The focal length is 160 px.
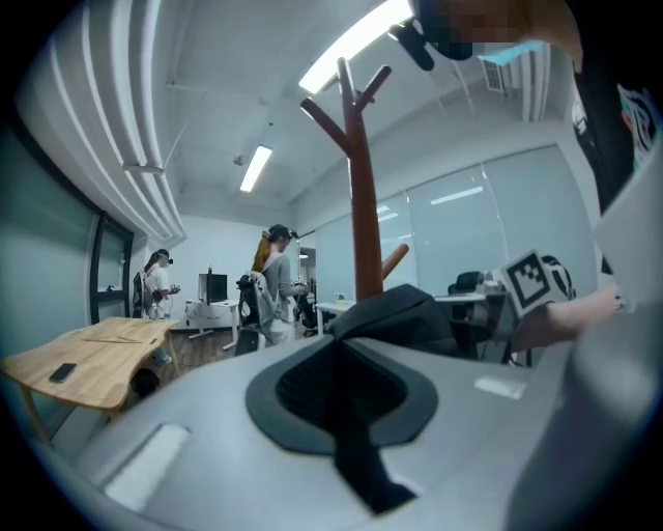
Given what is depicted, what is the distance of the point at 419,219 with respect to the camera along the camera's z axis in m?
2.064

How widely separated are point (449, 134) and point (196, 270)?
5.381 metres

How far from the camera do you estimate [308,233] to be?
4248mm

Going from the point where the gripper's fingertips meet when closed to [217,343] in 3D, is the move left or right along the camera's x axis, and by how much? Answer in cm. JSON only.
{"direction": "left", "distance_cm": 216.7}

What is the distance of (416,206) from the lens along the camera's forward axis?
2.087 m

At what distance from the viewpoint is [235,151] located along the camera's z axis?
7.591ft

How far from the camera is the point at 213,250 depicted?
3.155 meters

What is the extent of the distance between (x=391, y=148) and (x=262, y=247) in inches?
108.85

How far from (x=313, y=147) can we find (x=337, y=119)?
2.449ft

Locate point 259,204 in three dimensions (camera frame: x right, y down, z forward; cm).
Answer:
(-206.5, -157.9, 402.2)

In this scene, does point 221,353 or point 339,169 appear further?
point 339,169

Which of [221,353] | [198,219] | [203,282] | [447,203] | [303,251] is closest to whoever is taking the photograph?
[447,203]

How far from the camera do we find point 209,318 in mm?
2778

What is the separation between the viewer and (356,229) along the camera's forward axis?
0.179m

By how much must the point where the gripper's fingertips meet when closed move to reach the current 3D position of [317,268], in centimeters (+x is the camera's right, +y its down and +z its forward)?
(-38.7, 12.3, 369.3)

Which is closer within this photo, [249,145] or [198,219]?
[249,145]

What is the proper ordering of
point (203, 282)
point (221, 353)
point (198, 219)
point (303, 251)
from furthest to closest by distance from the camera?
point (303, 251)
point (198, 219)
point (203, 282)
point (221, 353)

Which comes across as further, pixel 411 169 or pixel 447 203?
pixel 411 169

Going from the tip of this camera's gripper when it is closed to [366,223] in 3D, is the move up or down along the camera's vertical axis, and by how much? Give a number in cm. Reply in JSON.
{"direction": "up", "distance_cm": 9.6}

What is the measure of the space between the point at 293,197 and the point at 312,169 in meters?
1.317

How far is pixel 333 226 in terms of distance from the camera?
343.9 cm

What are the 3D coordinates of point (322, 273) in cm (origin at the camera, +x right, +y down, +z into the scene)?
(-24.0, 29.0, 363.2)

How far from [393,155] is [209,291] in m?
3.873

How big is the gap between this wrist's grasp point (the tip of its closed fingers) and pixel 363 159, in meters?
0.207

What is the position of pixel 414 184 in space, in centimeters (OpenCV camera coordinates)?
(126.0, -118.3, 210.4)

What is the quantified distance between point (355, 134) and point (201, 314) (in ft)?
13.172

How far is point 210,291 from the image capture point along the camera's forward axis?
218.2 centimetres
